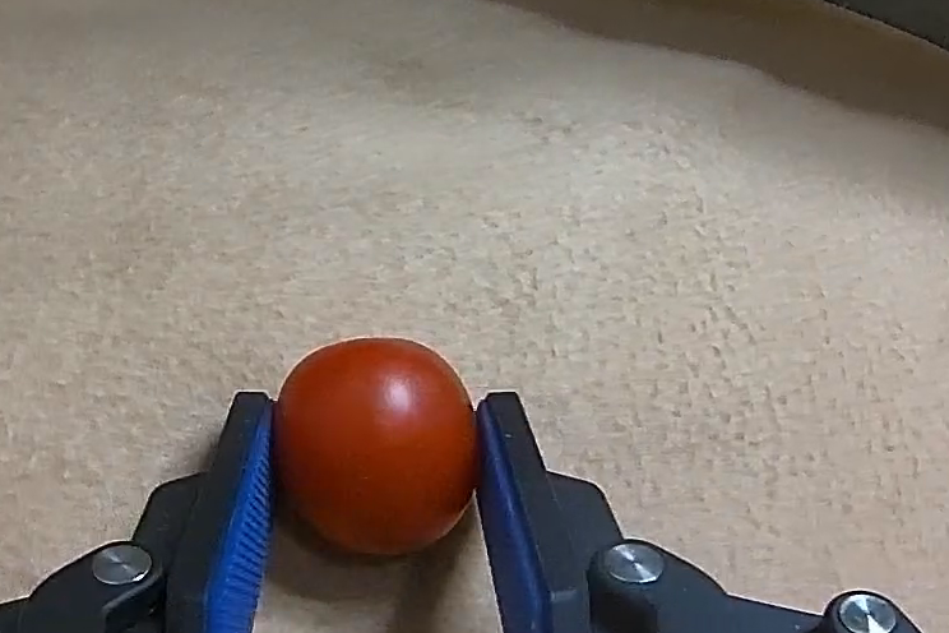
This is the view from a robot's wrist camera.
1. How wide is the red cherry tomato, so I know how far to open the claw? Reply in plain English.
0.029 m, roughly.
